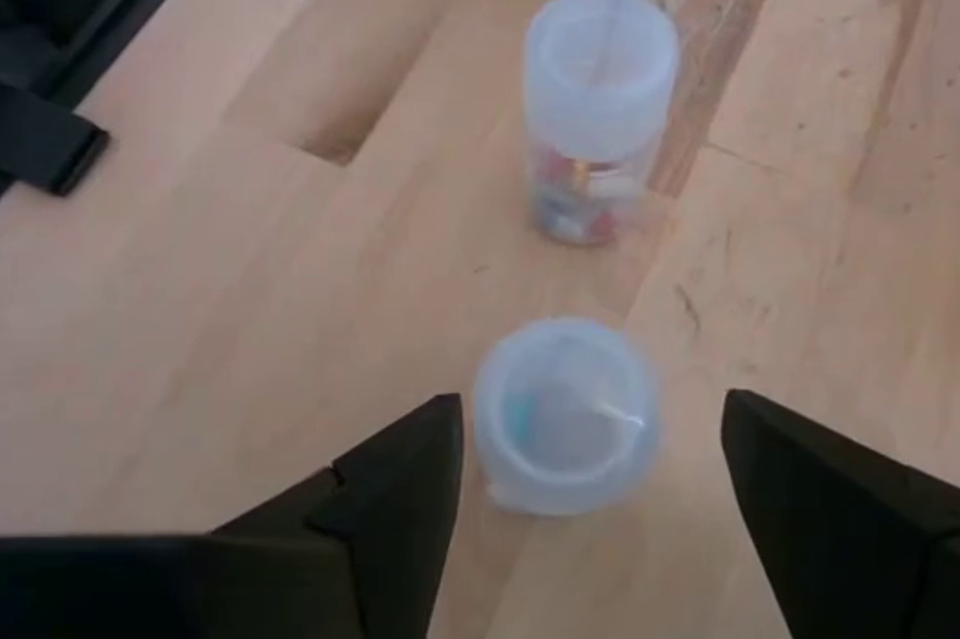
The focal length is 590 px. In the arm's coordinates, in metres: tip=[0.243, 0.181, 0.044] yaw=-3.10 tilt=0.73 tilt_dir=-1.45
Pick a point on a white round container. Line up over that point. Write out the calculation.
White round container: pixel (602, 48)
Spot straight below the gripper: (588, 447)
Error right in the image ≈ 0.003 m
Error up in the image ≈ 0.071 m
Image right, in the arm's axes = (cos(yaw), sin(yaw)) = (cos(-3.10), sin(-3.10)) = (-0.999, -0.042)
Image up, in the arm's axes = (-sin(yaw), cos(yaw)) = (0.042, -0.999)
Move = error right * image right + error up * image up = 0.003 * (-0.999, -0.042) + 0.071 * (0.042, -0.999) = (0.000, -0.071) m
Goal = tip + move = (0.243, 0.181) + (0.000, -0.071) = (0.243, 0.110) m
Distance to move = sqrt(0.000^2 + (-0.071)^2) = 0.071 m
Lined up already (within 0.02 m)? 0.071 >= 0.02, so no
